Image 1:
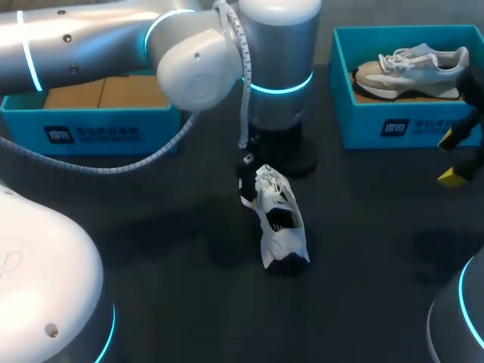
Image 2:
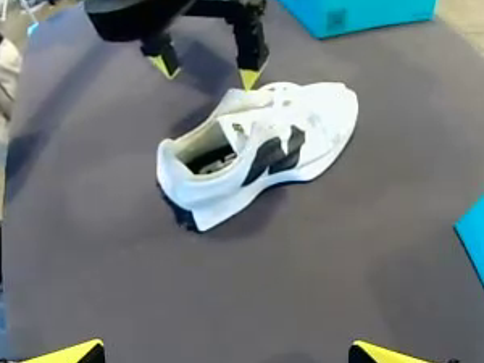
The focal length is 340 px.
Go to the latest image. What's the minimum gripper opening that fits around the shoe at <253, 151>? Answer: 13.2 cm
